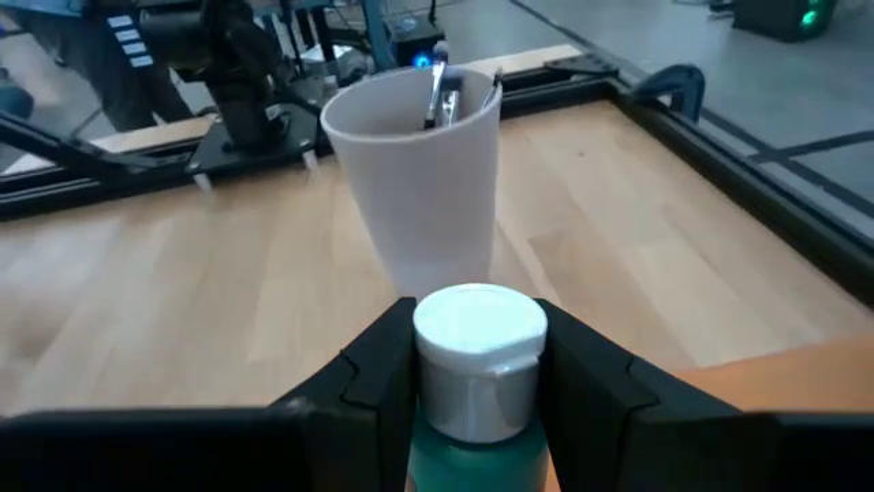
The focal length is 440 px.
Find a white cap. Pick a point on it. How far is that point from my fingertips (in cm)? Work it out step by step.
Where the fingertips would meet: pixel (477, 317), depth ≈ 10.9 cm
White cap: pixel (478, 320), depth ≈ 8.7 cm
Forward = object depth − fingertip depth = 8.7 − 10.9 = -2.2 cm
Right of the fingertips ≈ -0.2 cm
Down from the fingertips ≈ -0.3 cm
Distance = √(forward² + right² + down²) = √((-2.2)² + (-0.2)² + (-0.3)²) = 2.2 cm
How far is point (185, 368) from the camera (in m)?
0.263
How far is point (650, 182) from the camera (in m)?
0.337
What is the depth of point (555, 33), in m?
3.255
